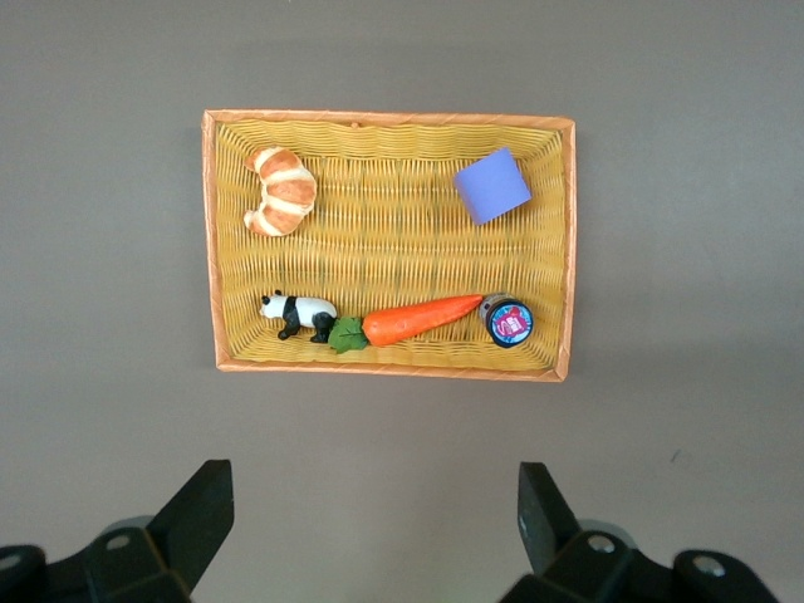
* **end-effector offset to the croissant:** 12.1 centimeters left, then 16.6 centimeters up, then 38.0 centimeters forward
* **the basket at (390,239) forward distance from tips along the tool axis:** 42.8 centimeters
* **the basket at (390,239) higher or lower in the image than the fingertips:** higher
